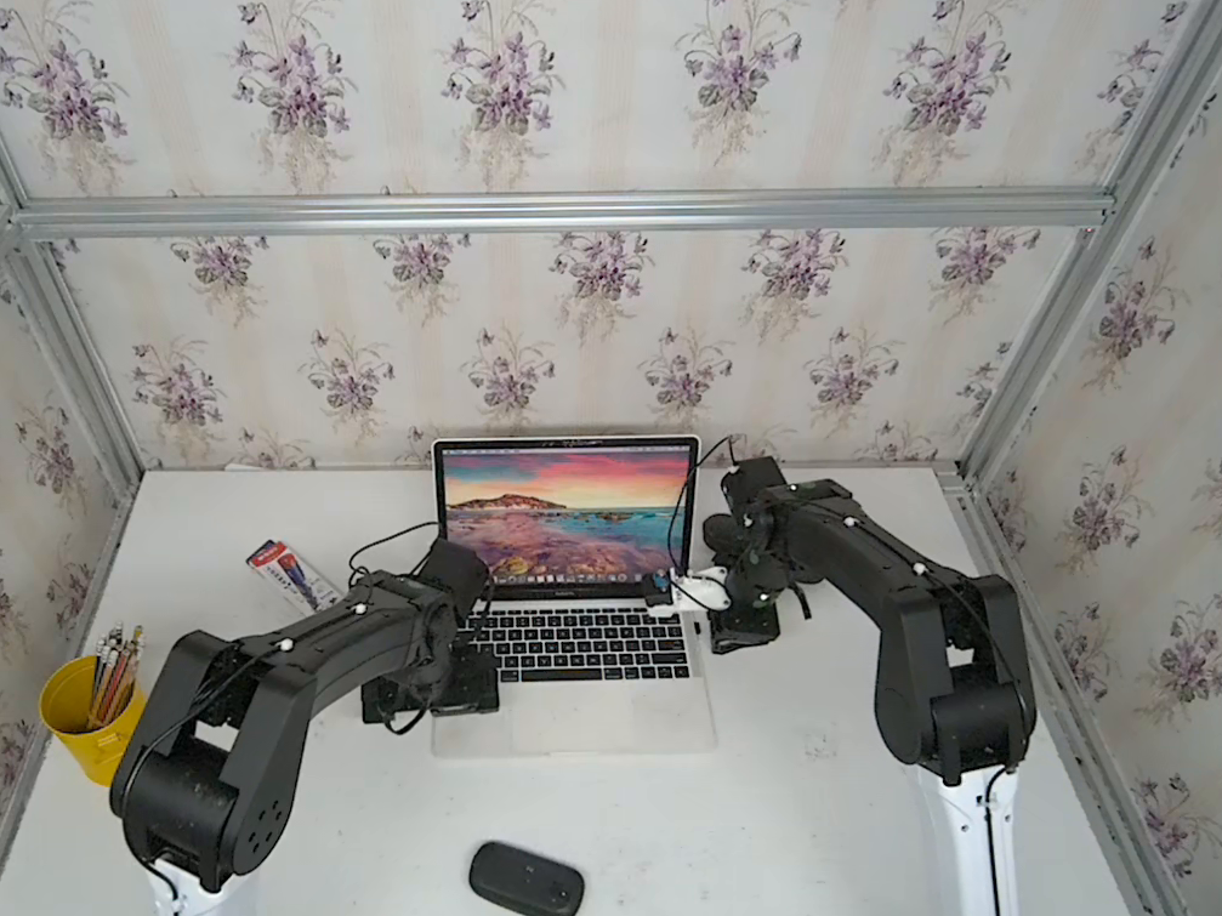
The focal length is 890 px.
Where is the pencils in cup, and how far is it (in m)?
(117, 666), 0.840 m
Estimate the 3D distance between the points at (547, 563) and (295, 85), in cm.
57.3
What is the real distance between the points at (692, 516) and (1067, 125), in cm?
56.0
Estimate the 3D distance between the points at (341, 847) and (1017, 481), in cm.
98.4
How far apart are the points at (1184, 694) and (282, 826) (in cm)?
91.9
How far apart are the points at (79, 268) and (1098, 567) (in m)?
1.261
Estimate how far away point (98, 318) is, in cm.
110.0
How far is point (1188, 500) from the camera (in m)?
0.919
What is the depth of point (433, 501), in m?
1.016
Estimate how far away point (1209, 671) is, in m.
0.895
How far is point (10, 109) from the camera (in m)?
0.895
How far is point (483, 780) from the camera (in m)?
0.933
